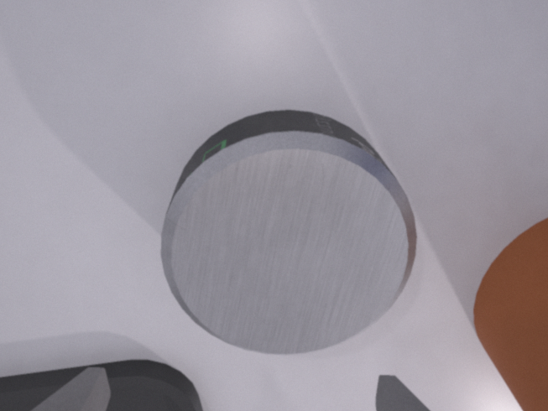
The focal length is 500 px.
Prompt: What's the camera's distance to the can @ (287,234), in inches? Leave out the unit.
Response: 6.2

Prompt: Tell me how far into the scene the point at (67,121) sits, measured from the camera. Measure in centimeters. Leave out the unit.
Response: 17.5

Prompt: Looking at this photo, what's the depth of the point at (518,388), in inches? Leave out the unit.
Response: 7.2

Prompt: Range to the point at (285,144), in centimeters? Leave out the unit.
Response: 14.6

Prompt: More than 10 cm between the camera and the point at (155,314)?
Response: yes

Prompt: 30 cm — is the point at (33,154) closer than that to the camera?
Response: yes

